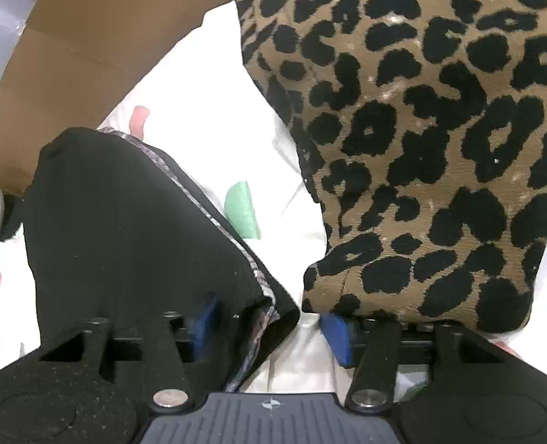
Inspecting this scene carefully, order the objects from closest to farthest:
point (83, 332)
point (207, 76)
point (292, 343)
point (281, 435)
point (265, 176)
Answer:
point (281, 435), point (83, 332), point (292, 343), point (265, 176), point (207, 76)

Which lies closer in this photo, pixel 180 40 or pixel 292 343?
pixel 292 343

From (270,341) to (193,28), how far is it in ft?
1.293

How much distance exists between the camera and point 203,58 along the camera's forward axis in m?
0.321

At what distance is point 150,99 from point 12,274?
52.5 cm

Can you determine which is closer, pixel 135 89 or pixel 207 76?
pixel 207 76

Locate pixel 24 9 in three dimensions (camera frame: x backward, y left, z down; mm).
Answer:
(-372, 427, -362)

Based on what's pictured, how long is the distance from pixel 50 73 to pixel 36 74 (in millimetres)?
28

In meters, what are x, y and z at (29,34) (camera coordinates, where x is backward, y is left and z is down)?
(-0.336, 0.352, -0.269)

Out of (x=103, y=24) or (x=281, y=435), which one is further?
(x=103, y=24)

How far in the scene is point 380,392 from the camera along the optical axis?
0.200ft

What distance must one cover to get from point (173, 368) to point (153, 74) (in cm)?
44.1

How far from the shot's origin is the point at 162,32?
0.385m

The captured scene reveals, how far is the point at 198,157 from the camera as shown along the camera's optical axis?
10.88 inches

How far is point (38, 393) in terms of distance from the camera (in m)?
0.050

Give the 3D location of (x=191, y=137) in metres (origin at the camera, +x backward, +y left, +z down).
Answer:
(-0.293, 0.074, -0.076)

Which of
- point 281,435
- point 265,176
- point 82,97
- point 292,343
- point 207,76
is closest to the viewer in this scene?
point 281,435

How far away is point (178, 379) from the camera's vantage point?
66mm

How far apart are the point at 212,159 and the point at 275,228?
0.096 meters

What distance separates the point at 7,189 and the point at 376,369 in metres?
0.998

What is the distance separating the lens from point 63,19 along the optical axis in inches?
12.94

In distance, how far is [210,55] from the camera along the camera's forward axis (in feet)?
1.019

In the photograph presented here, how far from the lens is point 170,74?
1.229 feet
